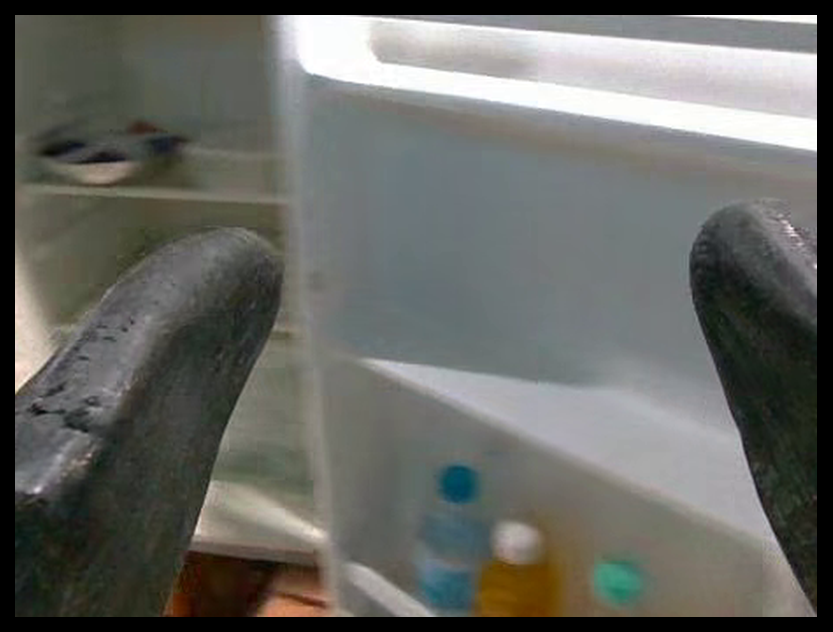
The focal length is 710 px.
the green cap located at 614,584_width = 0.033 m
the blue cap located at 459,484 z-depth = 0.555 m
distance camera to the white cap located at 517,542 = 0.520 m
